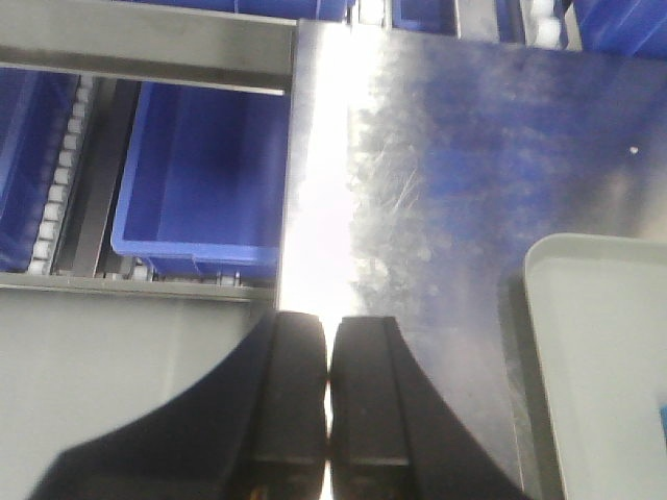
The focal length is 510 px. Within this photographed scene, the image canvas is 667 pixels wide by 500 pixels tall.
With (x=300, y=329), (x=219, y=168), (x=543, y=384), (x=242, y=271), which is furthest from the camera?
(x=219, y=168)

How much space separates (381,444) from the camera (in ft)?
0.245

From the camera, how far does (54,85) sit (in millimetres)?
931

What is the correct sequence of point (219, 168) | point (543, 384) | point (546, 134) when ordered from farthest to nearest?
point (219, 168)
point (546, 134)
point (543, 384)

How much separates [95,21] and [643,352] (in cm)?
46.5

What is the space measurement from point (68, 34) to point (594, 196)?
44.3 cm

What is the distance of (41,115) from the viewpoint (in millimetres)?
880

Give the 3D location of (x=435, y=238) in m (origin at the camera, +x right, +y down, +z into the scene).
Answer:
(0.070, 0.006, 0.329)

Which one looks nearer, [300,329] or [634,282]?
[300,329]

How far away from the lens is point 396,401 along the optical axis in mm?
85

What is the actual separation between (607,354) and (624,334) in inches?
0.71

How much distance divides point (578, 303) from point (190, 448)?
0.297 m

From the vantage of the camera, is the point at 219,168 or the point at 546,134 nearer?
the point at 546,134

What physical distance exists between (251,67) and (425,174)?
22.4 centimetres

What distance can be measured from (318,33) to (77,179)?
73.1 cm

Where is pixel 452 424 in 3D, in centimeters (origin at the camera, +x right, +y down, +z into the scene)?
(2.0, 3.0, 8.0)

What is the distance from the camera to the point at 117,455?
0.206 feet

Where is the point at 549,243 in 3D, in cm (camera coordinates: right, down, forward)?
(13.6, 0.9, 31.5)

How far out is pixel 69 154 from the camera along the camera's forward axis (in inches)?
38.93

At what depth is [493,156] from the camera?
14.49 inches

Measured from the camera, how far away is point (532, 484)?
0.261m

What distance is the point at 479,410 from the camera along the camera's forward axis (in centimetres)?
27.7

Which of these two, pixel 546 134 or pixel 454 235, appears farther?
pixel 546 134
